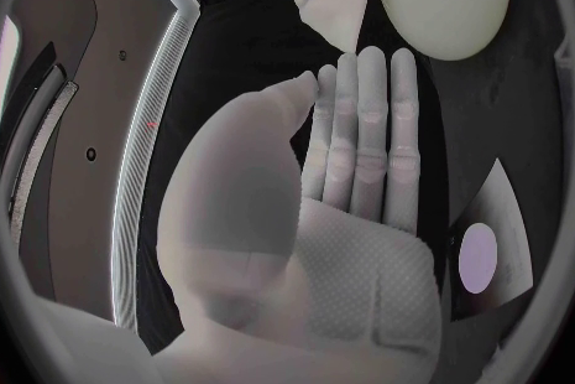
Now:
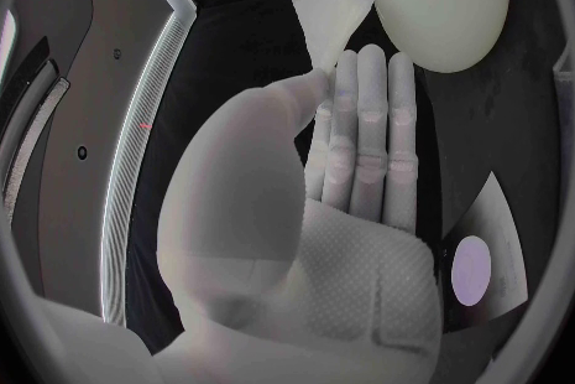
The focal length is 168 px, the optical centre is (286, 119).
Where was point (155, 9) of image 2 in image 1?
[158, 9]
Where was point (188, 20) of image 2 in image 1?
[192, 18]
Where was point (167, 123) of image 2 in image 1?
[174, 121]
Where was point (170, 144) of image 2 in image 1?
[177, 141]
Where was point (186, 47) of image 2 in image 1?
[190, 45]
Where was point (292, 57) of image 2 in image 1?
[295, 51]
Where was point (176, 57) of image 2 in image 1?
[181, 55]
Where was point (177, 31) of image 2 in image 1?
[181, 29]
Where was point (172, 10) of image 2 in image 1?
[176, 9]
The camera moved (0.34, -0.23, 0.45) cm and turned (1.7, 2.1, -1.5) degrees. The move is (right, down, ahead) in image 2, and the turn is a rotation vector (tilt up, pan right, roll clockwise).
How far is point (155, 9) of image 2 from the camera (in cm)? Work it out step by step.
In image 1: (158, 9)
Lens distortion: too large to triangulate
Depth by eye ~ 112.0 cm
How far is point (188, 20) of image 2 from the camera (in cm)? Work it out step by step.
In image 1: (192, 18)
Lens distortion: too large to triangulate
Depth by eye ~ 147.2 cm
